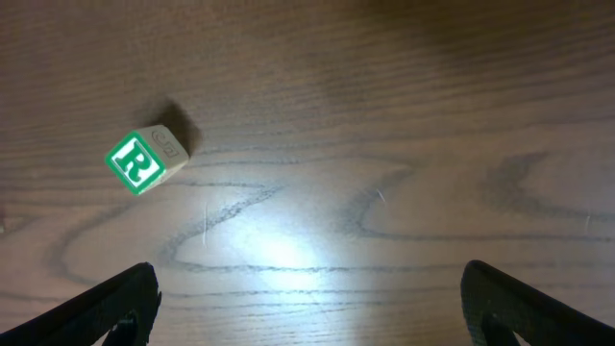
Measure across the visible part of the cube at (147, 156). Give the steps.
Real span ≈ 4.1 cm
Edges: (119, 179), (173, 136)
Span in pixels = √((173 - 119)² + (179 - 136)²) = 69 px
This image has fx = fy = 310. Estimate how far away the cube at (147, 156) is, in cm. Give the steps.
Distance = focal length · real span / span in pixels = 310 · 4.1 / 69 = 18.4 cm
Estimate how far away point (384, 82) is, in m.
0.184
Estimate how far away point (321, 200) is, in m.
0.207
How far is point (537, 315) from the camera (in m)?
0.065
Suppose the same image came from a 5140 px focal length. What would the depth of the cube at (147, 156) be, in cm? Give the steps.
Distance = focal length · real span / span in pixels = 5140 · 4.1 / 69 = 305.4 cm
